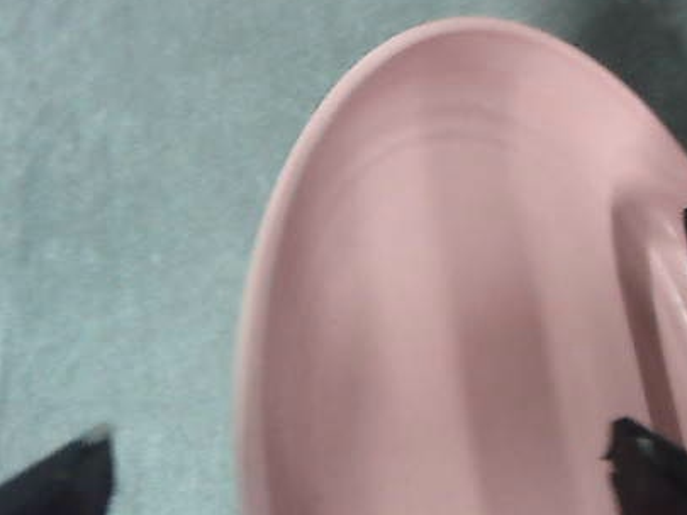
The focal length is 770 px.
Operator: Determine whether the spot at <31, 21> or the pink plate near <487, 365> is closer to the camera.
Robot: The pink plate near <487, 365>
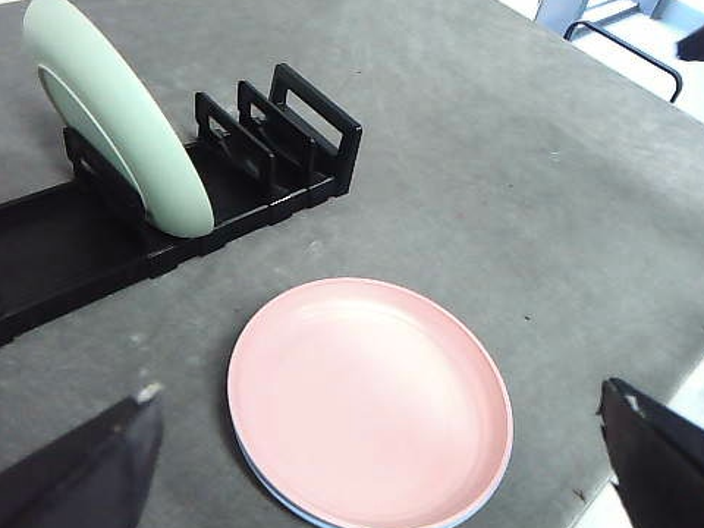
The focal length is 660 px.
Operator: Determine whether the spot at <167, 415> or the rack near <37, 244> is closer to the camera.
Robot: The spot at <167, 415>
